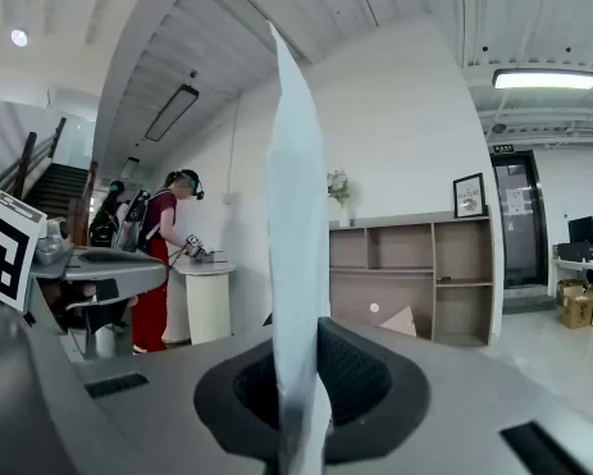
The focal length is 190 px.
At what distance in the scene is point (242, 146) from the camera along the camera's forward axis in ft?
6.267

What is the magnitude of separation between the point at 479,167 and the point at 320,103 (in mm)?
1255

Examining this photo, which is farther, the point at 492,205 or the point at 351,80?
the point at 351,80

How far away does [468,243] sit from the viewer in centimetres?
77.7

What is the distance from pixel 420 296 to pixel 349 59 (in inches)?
74.63

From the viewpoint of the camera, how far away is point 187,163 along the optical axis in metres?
2.700

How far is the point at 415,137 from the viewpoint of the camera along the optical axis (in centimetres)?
94.3

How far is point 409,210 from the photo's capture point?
3.175ft

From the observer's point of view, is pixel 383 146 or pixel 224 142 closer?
pixel 383 146

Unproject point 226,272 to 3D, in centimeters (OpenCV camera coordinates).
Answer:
(-55.4, 27.5, 149.2)

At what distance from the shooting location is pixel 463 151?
31.05 inches

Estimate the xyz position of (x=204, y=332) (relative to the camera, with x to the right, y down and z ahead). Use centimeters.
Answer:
(-73.8, 75.9, 142.2)

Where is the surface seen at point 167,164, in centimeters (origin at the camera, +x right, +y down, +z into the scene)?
(-257.3, -137.3, 330.6)

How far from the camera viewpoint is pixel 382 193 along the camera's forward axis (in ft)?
3.479

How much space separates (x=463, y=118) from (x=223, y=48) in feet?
7.659

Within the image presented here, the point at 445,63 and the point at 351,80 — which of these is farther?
the point at 351,80

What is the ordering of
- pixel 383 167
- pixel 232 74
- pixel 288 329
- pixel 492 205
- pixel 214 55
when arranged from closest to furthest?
pixel 288 329 < pixel 492 205 < pixel 383 167 < pixel 214 55 < pixel 232 74

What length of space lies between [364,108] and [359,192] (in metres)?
0.643

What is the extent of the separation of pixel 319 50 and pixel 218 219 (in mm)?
2007

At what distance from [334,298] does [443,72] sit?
5.614 feet

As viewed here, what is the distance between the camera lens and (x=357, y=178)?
1.154 meters

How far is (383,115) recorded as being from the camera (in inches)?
41.72

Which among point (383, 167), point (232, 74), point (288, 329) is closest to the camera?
point (288, 329)
